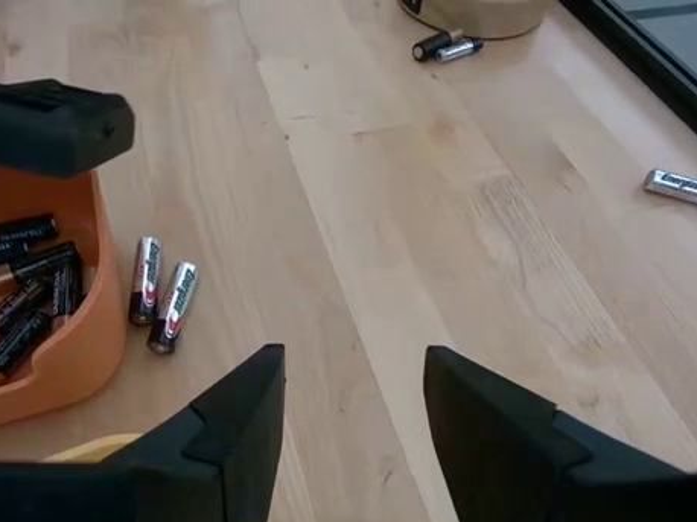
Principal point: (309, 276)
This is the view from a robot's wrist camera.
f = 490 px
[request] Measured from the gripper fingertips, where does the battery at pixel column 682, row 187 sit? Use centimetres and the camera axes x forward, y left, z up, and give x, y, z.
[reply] (21.2, -23.2, 7.6)
